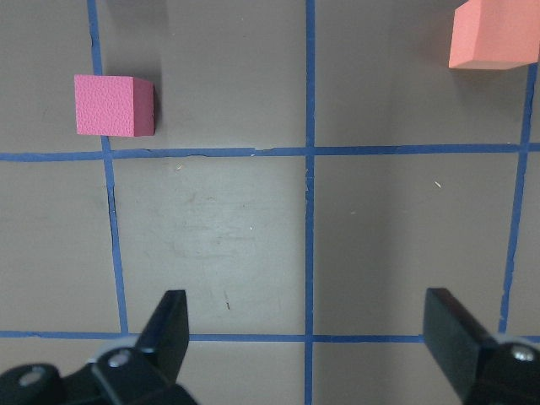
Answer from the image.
Would rotating the camera to the left push the orange block @ (495, 35) further from the centre of view?
yes
If y grows downward from the top of the photo, does the orange block @ (495, 35) have a smaller y than the red-pink block @ (113, 105)?
yes
Would a block dropped immediately to the image-right of the orange block @ (495, 35) crowd the space between the orange block @ (495, 35) and the red-pink block @ (113, 105)?
no
If I push the red-pink block @ (113, 105) from its left side, will it move away from the centre or toward the centre of the photo?
toward the centre
